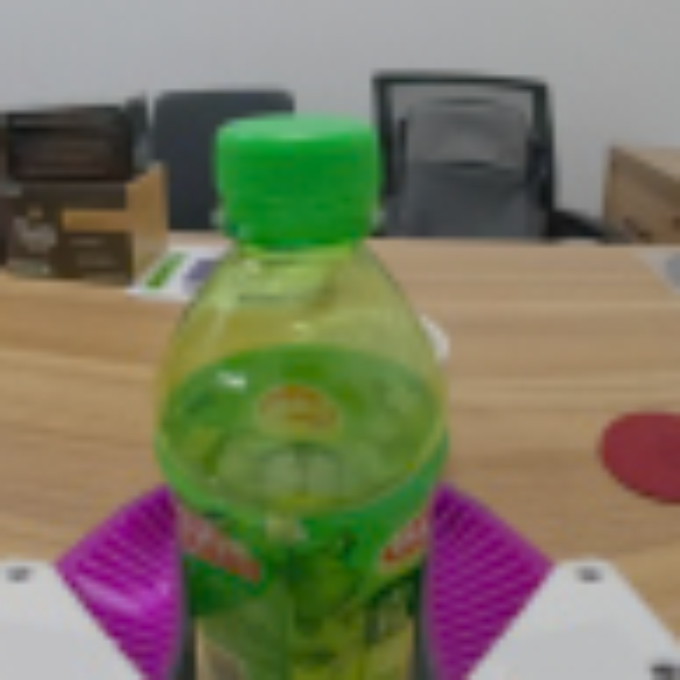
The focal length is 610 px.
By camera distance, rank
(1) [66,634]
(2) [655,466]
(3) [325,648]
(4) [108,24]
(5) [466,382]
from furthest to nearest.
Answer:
(4) [108,24], (5) [466,382], (2) [655,466], (3) [325,648], (1) [66,634]

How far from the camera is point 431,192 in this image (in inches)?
46.76

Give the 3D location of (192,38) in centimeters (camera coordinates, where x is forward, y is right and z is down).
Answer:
(150.4, -40.3, -82.0)

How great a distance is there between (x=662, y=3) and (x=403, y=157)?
1.02 m

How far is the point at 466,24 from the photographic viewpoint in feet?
4.82

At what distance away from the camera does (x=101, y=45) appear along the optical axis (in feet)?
4.96

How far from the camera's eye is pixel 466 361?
437 mm

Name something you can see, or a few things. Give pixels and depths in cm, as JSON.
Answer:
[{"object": "green label", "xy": [297, 599], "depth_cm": 10.4}]

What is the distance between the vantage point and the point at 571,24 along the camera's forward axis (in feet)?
4.77

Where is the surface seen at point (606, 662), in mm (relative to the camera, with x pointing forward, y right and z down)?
(74, 39, 49)

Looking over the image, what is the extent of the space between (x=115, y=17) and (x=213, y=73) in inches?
13.47

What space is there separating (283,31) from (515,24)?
2.104 ft

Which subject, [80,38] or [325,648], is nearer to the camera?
[325,648]

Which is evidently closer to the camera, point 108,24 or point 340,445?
point 340,445

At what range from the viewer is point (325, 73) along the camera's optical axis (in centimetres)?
154.5

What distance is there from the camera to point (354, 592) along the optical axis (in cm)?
10.7

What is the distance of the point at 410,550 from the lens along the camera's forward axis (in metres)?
0.11
